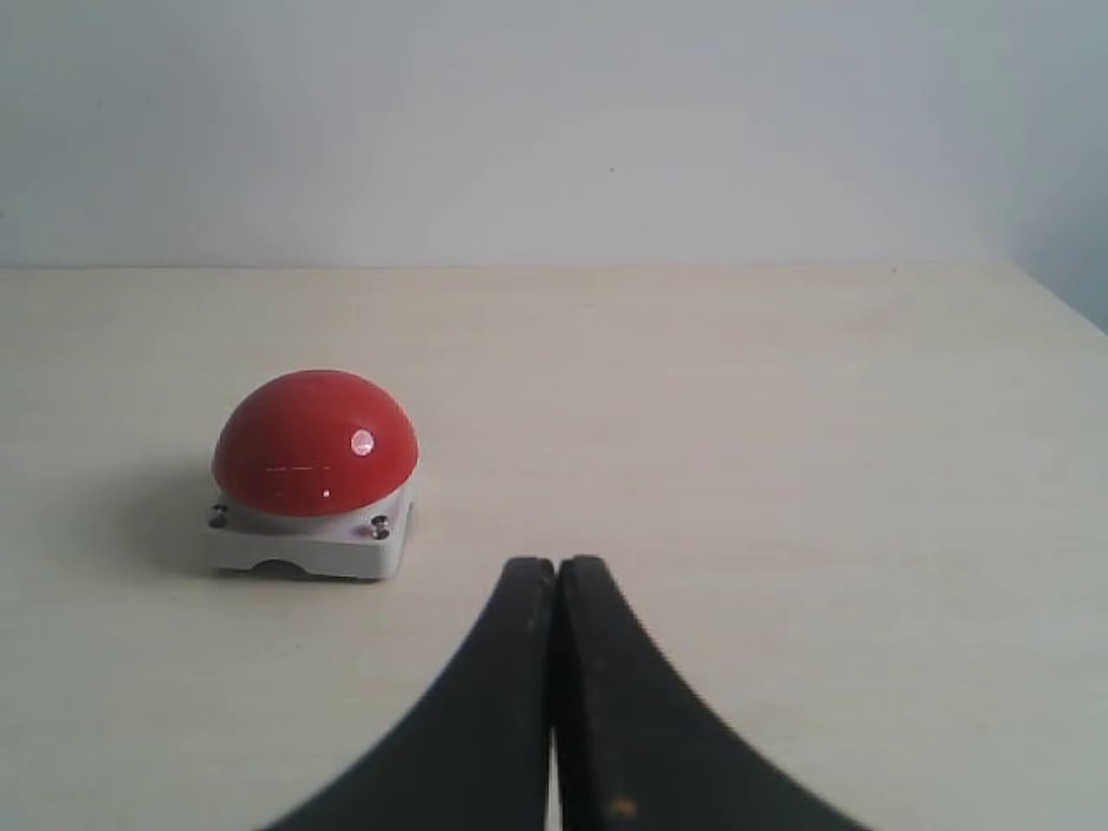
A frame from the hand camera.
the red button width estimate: 8 cm.
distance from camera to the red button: 36 cm.
